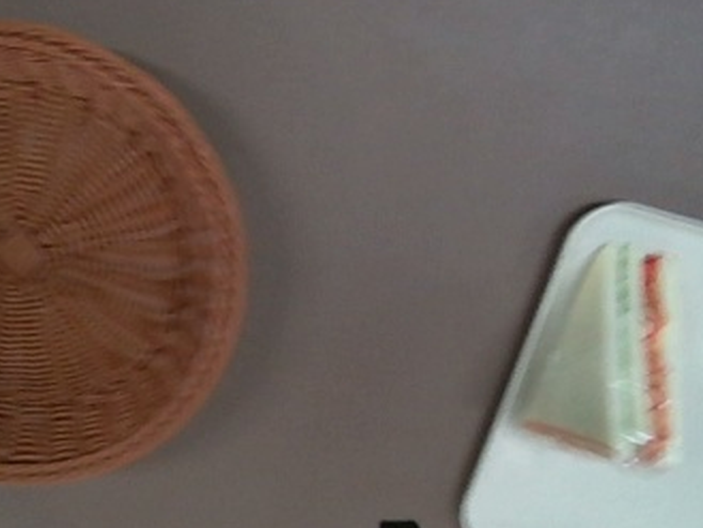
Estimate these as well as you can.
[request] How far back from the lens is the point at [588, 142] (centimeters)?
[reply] 55.8 centimeters
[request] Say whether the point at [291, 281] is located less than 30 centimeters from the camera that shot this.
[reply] nope
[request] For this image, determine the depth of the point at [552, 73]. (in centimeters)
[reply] 54.3 centimeters
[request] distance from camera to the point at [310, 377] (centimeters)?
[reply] 58.3 centimeters
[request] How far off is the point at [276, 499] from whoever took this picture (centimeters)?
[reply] 60.7 centimeters
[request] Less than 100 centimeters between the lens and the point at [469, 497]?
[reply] yep
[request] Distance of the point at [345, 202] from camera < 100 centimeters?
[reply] yep
